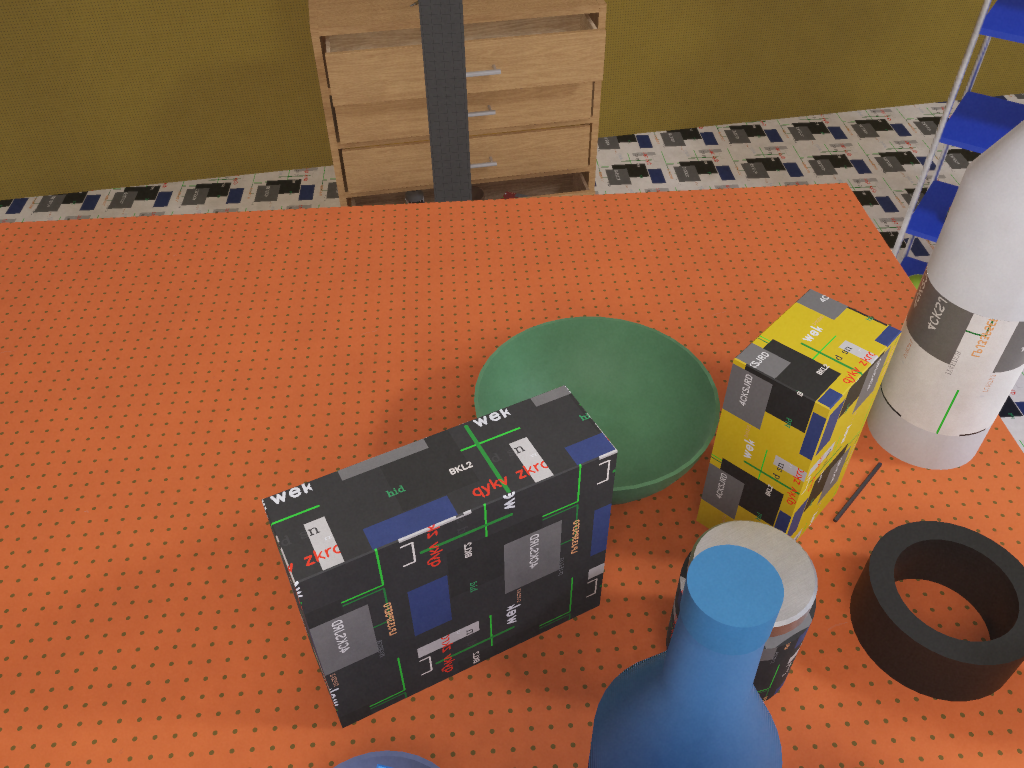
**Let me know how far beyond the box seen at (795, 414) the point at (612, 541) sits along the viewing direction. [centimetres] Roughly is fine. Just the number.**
12

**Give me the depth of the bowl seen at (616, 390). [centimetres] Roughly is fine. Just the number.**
74

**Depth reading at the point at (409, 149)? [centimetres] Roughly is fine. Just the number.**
208

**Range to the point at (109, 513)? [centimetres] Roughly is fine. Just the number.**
67

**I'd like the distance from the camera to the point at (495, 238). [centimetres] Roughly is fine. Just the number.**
92

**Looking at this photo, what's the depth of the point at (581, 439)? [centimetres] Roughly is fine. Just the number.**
50

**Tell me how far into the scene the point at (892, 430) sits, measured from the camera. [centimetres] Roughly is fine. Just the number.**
69

